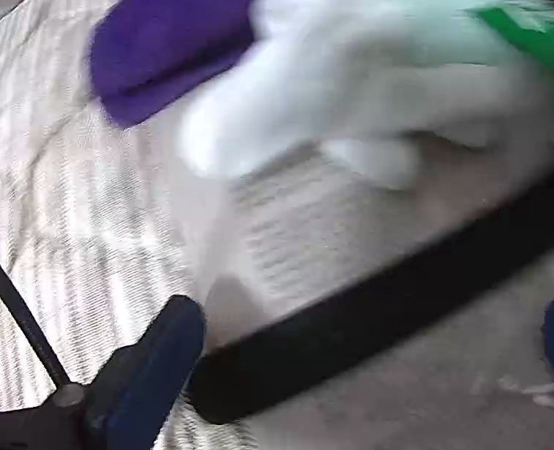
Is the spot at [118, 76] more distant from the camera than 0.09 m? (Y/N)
Y
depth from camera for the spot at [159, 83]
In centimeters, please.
16.2
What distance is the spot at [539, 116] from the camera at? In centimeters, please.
12.7
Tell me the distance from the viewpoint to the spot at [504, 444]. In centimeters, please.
9.4
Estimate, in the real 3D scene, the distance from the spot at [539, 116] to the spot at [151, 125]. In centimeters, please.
14.2
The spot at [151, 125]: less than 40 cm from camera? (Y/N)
Y
